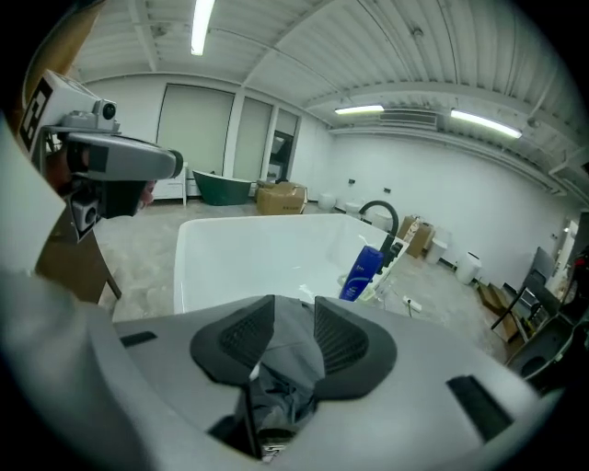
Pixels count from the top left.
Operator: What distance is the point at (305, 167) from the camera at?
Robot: 4.12 m
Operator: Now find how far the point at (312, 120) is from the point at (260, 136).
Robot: 1.69 m
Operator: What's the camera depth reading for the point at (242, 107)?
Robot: 2.53 m
